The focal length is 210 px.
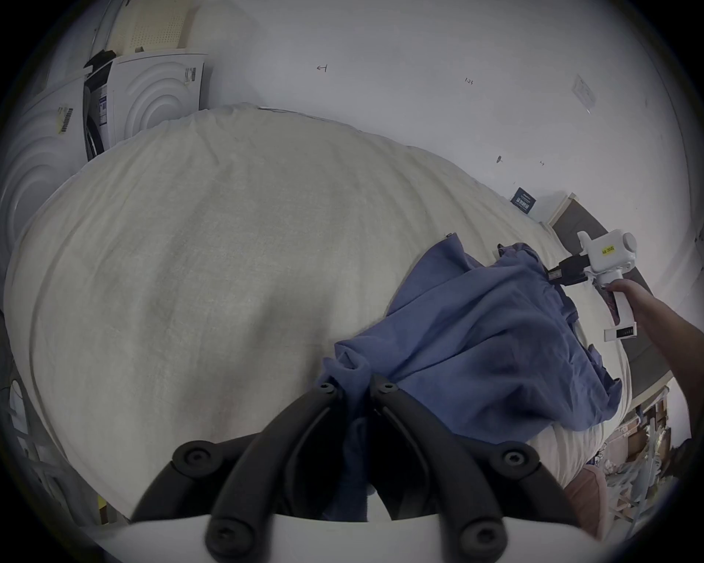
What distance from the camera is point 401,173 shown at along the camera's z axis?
1.348 feet

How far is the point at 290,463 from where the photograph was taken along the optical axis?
0.143ft

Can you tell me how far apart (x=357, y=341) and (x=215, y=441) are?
4.31 inches

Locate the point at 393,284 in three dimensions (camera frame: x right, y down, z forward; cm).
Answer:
(3.8, 0.3, 19.1)

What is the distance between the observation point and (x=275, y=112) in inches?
25.44

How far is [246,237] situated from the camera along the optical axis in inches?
6.91

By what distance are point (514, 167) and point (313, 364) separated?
4.380 feet

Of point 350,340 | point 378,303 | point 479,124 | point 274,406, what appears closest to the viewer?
point 274,406

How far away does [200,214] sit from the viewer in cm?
17.6

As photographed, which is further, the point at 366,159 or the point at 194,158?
the point at 366,159

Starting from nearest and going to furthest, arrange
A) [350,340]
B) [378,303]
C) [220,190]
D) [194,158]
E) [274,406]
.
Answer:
[274,406] → [350,340] → [378,303] → [220,190] → [194,158]

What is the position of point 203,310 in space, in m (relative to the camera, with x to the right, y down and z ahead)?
(-0.105, 0.020, 0.124)

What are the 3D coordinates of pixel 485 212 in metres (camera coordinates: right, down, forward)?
(0.356, -0.186, 0.468)

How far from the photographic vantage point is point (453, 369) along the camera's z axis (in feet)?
0.430

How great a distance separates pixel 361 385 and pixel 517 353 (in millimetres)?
145

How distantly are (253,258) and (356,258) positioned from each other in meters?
0.093

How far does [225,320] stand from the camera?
0.125 metres

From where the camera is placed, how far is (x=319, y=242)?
0.197 meters

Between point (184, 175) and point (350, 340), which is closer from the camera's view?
point (350, 340)

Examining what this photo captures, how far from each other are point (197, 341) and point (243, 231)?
0.110 m

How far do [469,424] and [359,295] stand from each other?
0.134 meters

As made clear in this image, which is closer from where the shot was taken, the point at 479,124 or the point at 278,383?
the point at 278,383

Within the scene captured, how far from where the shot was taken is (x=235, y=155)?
0.273 metres
